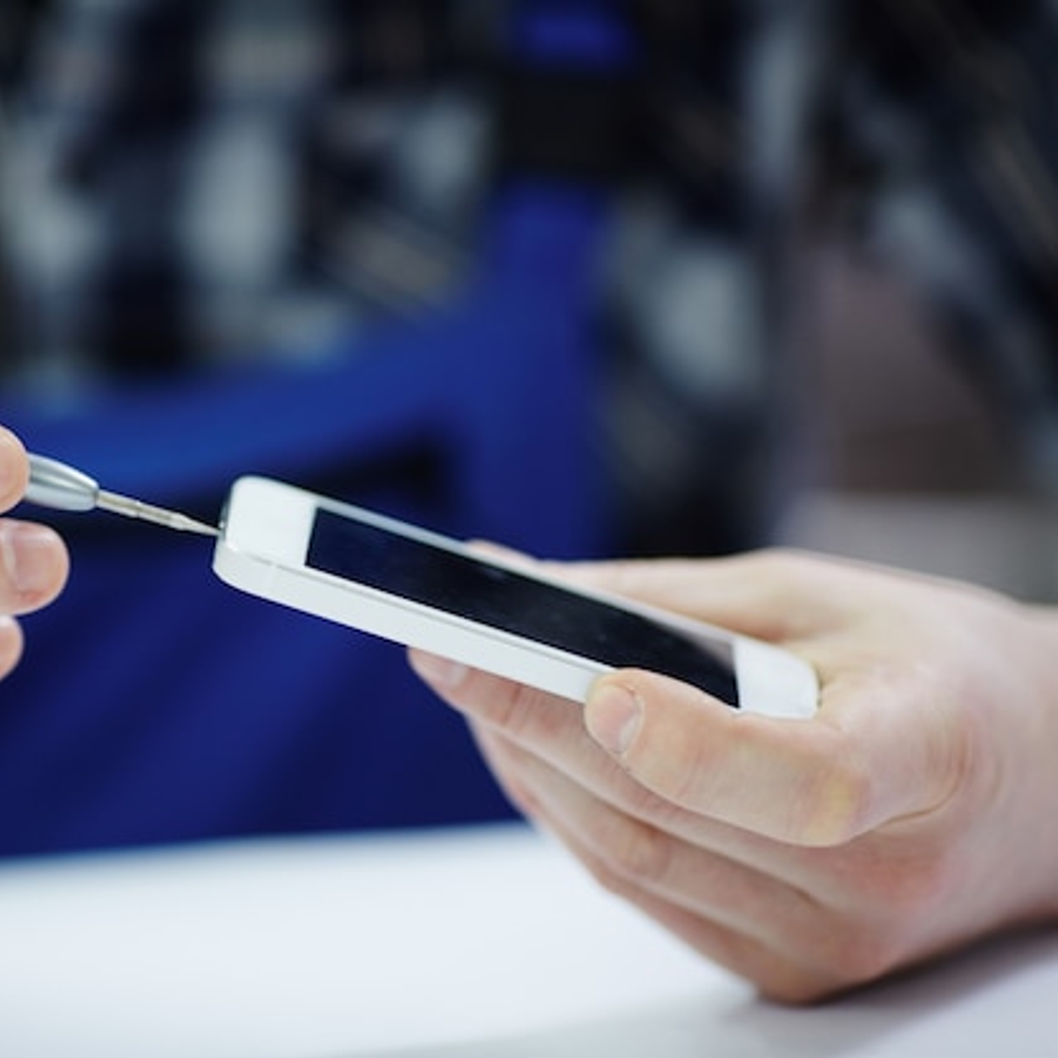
The distance from the camera to the phone screen seen at 516,605 is 17.0 inches.
Measured along its longest side, the phone screen seen at 516,605 is about 3.3 inches.
In the real world, the longest dimension of the white smartphone seen at 483,605 is about 4.5 inches.
Straight-line distance, the screwdriver seen at 39,468 to the white smartphone seen at 483,605: 3.4 inches.
Looking through the camera, the screwdriver seen at 39,468 is about 16.8 inches away.
